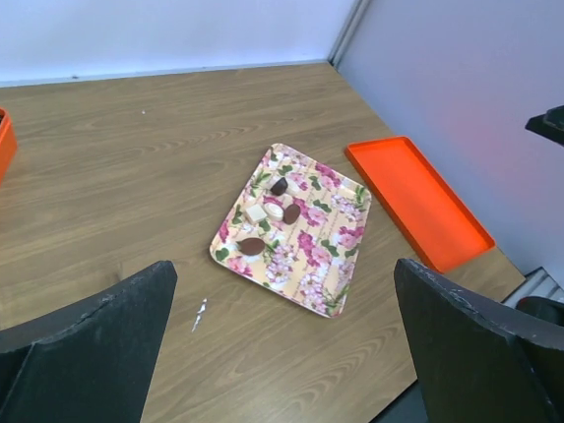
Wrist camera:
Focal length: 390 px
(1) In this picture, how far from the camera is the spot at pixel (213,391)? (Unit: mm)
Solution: 449 mm.
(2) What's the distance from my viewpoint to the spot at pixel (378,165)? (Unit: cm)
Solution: 81.9 cm.
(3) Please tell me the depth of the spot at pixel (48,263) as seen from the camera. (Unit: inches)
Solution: 18.7 in.
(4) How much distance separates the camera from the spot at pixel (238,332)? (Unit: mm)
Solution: 502 mm.
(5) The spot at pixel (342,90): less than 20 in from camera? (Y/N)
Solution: N.
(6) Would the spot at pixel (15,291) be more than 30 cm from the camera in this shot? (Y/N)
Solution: Y.
